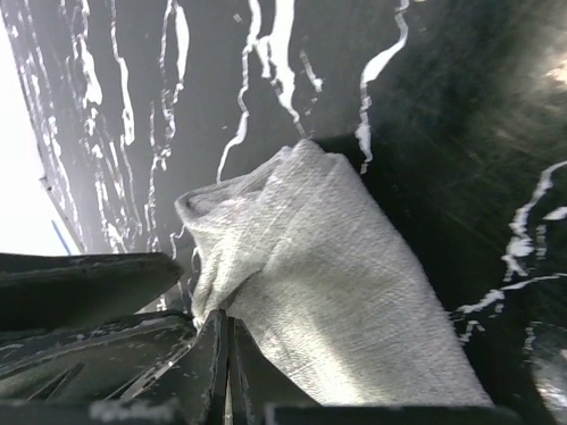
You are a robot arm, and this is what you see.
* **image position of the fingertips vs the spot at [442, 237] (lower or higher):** lower
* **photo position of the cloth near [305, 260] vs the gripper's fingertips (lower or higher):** higher
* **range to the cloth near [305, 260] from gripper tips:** 4.8cm
